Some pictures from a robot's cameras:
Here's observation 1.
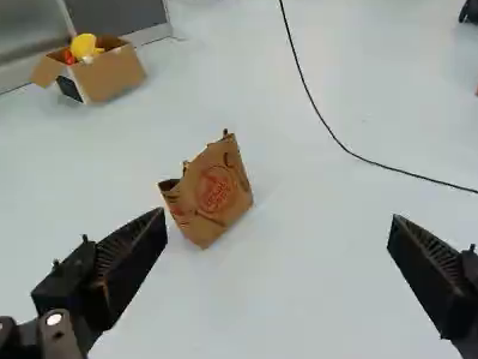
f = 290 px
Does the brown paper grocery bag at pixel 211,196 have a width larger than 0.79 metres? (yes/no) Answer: no
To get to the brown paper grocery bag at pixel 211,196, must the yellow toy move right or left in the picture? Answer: right
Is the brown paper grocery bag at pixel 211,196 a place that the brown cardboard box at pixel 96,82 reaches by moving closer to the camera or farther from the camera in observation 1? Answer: closer
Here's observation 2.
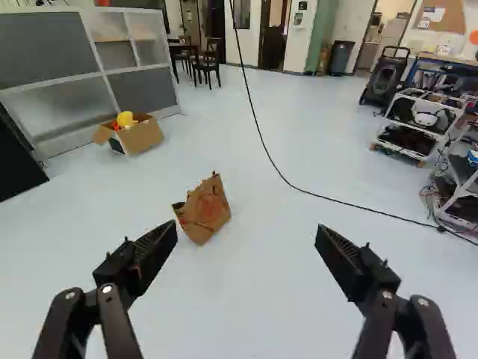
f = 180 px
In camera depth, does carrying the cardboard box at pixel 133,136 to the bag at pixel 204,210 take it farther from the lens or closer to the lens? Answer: closer
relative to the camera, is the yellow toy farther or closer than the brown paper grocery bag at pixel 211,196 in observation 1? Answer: farther
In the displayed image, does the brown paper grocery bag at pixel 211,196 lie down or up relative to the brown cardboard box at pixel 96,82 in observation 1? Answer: down
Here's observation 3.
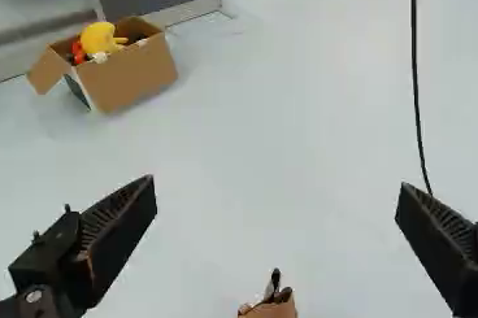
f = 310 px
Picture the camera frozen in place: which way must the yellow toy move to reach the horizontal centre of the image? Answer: right
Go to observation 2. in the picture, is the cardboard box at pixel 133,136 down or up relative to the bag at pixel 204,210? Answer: up
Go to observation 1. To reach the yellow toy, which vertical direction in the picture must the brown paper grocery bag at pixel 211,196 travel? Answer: up
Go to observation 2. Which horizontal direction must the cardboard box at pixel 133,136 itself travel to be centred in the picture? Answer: right
